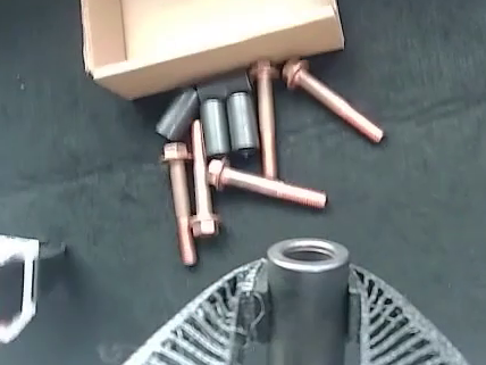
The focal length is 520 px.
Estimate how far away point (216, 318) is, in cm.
11.0
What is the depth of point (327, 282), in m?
0.120
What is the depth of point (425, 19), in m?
0.333
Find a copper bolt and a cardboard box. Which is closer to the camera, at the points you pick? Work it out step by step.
Copper bolt: pixel (295, 74), depth: about 33.1 cm
Cardboard box: pixel (185, 7), depth: about 37.0 cm
Compare the depths: 33.1 < 37.0
Closer: copper bolt
